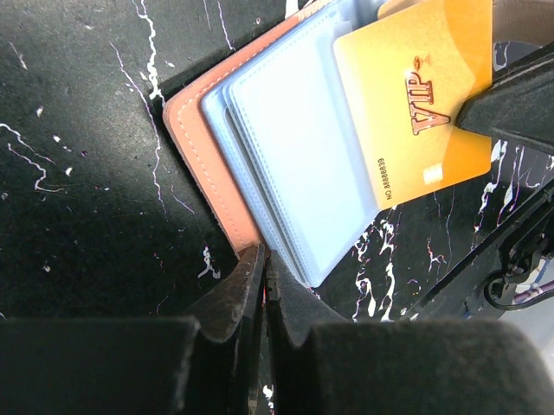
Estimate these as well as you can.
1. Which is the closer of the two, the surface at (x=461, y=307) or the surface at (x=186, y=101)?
the surface at (x=186, y=101)
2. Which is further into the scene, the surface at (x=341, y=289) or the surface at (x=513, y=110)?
the surface at (x=341, y=289)
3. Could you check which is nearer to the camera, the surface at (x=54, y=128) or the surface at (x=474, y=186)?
the surface at (x=54, y=128)
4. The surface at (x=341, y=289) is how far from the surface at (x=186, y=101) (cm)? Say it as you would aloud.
thirteen centimetres
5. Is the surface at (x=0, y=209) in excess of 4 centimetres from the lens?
yes
